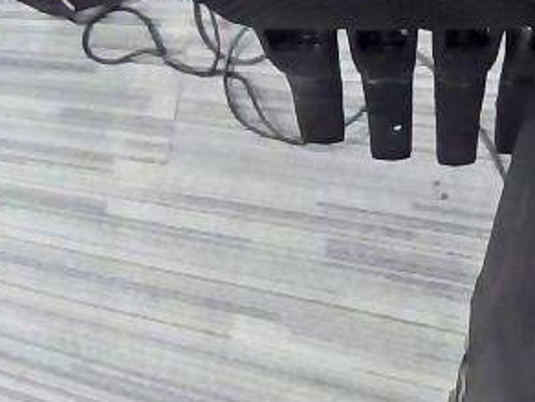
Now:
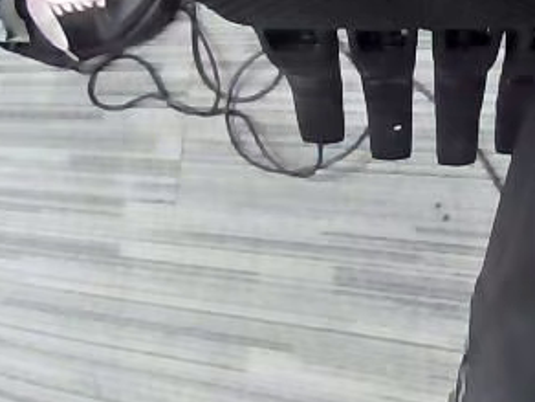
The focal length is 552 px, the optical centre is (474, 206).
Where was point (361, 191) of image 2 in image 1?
[359, 165]
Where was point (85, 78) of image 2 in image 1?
[80, 28]
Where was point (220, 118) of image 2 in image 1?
[218, 79]
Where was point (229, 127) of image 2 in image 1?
[227, 89]
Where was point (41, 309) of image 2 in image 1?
[21, 263]
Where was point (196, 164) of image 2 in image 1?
[191, 125]
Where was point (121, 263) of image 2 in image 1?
[107, 221]
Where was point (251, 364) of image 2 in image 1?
[236, 331]
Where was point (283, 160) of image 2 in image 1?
[280, 127]
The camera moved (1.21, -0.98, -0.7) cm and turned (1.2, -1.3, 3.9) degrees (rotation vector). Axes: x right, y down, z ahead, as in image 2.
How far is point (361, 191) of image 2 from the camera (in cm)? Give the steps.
Match in image 1: (359, 165)
Lens distortion: small
Corrected for the turn = (359, 165) rotated by (-1.2, 1.3, -3.9) degrees = (370, 184)
Shift in x = 370 − 361 = 9 px, too small to triangulate
Depth ≈ 66.8 cm
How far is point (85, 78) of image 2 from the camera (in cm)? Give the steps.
Match in image 1: (80, 28)
Lens distortion: small
Corrected for the turn = (80, 28) rotated by (-1.2, 1.3, -3.9) degrees = (90, 69)
Shift in y = 69 − 78 = -9 px, too small to triangulate
Depth ≈ 80.6 cm
